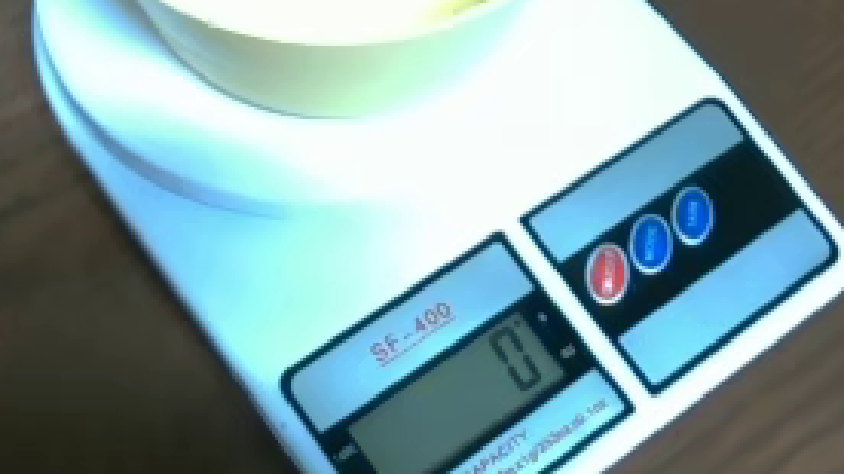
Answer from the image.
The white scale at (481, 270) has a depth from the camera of 24.5 centimeters.
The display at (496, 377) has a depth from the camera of 23.9 centimeters.
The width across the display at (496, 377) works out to 2.0 centimeters.
